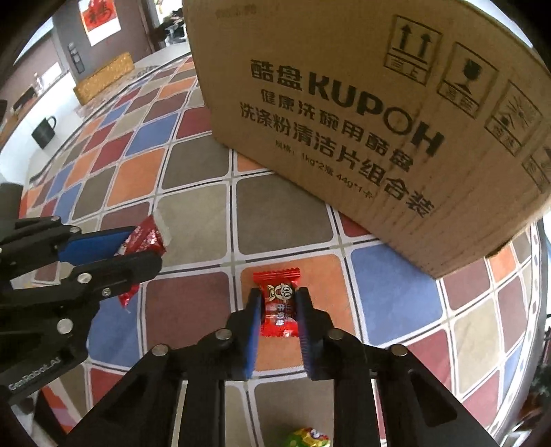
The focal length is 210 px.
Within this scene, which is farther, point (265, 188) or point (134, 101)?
point (134, 101)

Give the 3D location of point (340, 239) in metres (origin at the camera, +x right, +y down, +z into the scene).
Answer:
(0.043, 0.002, 0.144)

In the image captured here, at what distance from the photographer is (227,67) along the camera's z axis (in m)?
0.097

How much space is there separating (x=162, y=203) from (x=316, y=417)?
0.201 metres

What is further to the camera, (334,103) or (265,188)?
(265,188)

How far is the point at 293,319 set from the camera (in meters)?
0.111

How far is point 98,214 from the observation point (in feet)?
0.546

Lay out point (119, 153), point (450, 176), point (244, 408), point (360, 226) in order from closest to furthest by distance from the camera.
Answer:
point (450, 176) → point (244, 408) → point (360, 226) → point (119, 153)

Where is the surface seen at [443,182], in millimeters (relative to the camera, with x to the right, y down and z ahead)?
(72, -24, 70)

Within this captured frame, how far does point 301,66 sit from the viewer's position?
73 mm

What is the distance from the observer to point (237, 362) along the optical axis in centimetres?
6.6

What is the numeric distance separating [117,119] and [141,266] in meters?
0.364

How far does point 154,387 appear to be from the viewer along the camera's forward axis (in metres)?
0.047

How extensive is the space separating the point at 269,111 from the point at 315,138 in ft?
0.110

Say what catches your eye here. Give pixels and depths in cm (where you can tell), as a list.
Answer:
- black mug (44, 130)
- woven basket (103, 78)
- dark red packet (144, 241): 10.2 cm
- small bright red candy (279, 306): 11.4 cm

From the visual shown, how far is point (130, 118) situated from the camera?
25.3 cm

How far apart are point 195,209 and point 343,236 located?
115 mm

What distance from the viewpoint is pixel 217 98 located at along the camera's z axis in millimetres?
130
